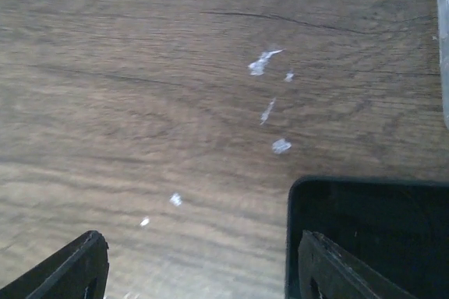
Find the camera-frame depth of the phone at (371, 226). 5.4 inches
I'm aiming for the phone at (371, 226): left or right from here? right
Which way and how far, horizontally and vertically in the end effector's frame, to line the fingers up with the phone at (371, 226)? right 3.0 inches / down 0.9 inches
